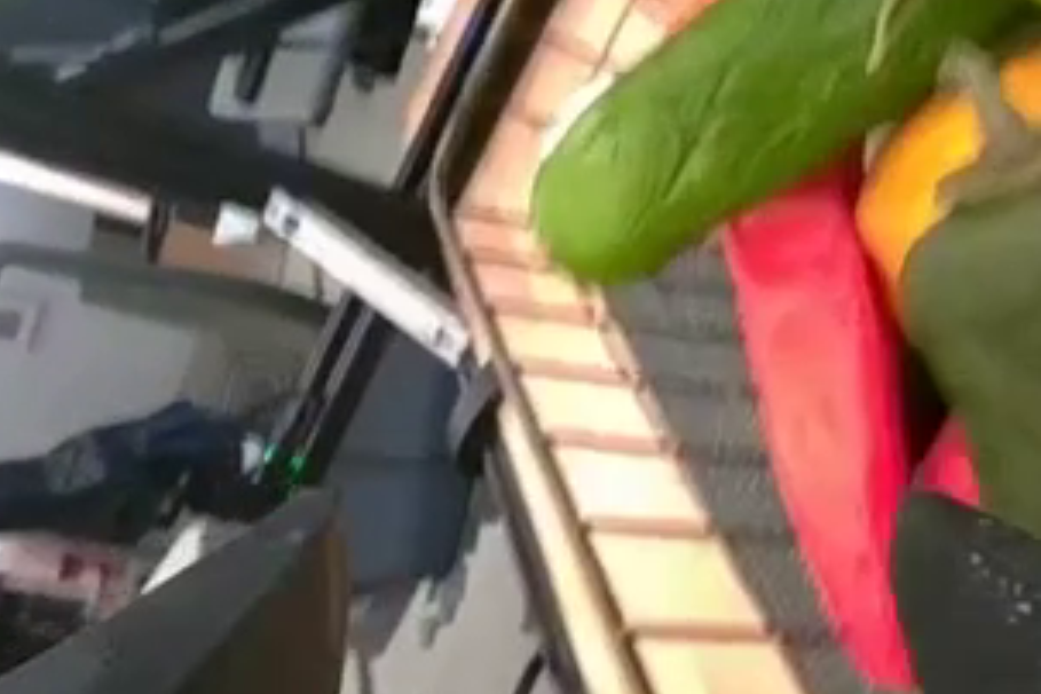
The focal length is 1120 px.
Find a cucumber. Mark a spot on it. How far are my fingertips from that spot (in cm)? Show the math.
Where the fingertips would meet: at (631, 531), depth ≈ 10.9 cm
Cucumber: at (740, 108), depth ≈ 18.8 cm
Ahead = object depth − fingertip depth = 18.8 − 10.9 = 7.9 cm
Right of the fingertips ≈ 2.6 cm
Down from the fingertips ≈ -5.8 cm
Straight-line distance = √(ahead² + right² + down²) = √(7.9² + 2.6² + (-5.8)²) = 10.1 cm
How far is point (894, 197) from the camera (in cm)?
18.8
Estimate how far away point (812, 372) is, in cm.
21.2
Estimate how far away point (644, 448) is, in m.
0.442
